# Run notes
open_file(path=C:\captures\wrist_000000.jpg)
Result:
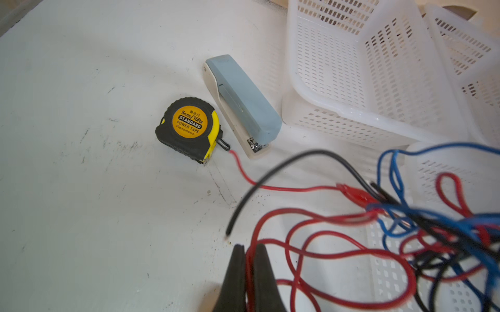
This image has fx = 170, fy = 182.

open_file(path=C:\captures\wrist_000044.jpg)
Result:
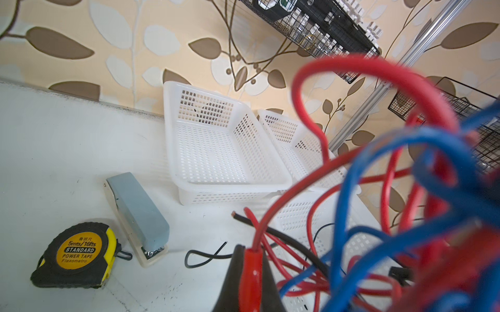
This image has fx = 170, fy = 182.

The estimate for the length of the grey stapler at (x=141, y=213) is 14.4 centimetres.
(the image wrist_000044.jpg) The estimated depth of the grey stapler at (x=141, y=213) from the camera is 25.3 centimetres.
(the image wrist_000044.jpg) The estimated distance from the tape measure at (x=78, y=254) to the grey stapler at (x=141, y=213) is 7.4 centimetres.
